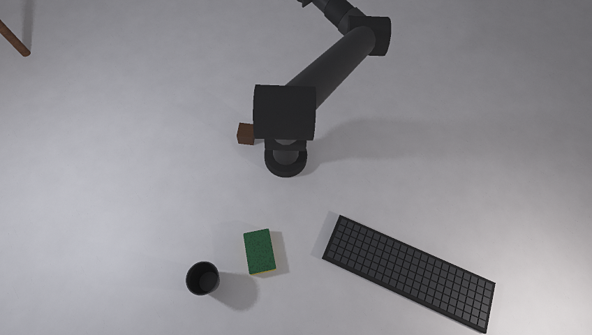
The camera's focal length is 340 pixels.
viewer distance to the block at pixel <246, 134>: 39 inches.
farther target (the cup at pixel <202, 278>, the spot at pixel <338, 35>): The spot at pixel <338, 35>.
real distance the spot at pixel <340, 43> to the sponge at pixel <259, 252>: 21 inches.
distance camera to the keyboard at pixel <411, 273>: 34 inches.
camera depth of the sponge at pixel <259, 252>: 34 inches.
